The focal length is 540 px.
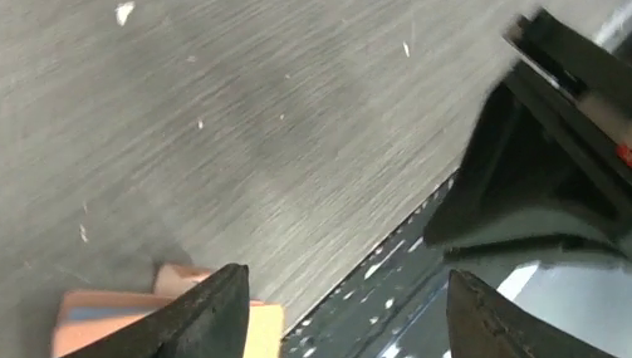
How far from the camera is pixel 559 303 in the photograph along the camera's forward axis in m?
0.479

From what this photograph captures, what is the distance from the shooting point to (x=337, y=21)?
33.6 centimetres

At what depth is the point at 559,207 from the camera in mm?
157

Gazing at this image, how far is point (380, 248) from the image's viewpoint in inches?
14.11

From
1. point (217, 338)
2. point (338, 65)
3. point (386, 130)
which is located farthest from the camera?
point (386, 130)

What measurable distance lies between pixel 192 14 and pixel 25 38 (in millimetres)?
78

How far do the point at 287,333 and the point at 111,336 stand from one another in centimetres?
23.3

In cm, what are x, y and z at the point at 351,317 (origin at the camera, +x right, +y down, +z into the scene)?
(2.3, 8.9, 34.3)

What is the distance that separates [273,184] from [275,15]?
9.4 centimetres

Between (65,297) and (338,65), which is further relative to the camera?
(338,65)

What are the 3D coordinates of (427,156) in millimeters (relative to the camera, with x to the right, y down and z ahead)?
(80, -16, 382)

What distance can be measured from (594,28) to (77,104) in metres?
0.470

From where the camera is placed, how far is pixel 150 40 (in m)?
0.272

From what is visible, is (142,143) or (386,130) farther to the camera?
(386,130)

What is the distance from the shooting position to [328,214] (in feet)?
1.096

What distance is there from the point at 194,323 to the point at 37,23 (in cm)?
19.9

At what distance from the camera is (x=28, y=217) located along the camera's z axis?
24.3cm

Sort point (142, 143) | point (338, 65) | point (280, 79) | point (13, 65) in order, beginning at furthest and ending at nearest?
point (338, 65)
point (280, 79)
point (142, 143)
point (13, 65)

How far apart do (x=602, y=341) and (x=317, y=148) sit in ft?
1.312

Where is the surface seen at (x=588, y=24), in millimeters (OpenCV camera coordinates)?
(260, -147, 505)

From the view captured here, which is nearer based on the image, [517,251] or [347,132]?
[517,251]

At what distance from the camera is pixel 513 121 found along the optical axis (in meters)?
0.193

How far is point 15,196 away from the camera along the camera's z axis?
0.240 m
